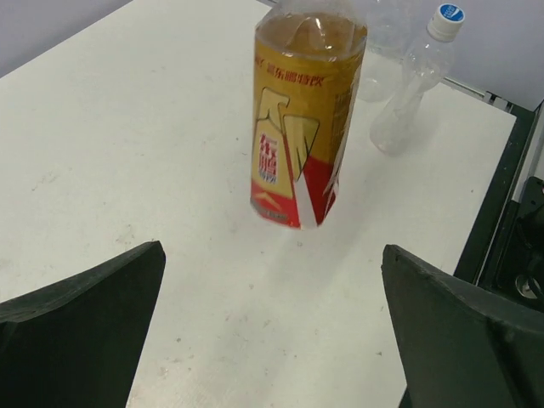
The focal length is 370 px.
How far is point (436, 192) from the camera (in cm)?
51.0
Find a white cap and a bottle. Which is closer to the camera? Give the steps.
White cap: at (444, 23), depth ≈ 36.9 cm
Bottle: at (309, 30), depth ≈ 18.2 cm
Depths: 18.2 < 36.9
Closer: bottle
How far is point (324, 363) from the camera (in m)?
0.382
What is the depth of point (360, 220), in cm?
47.6
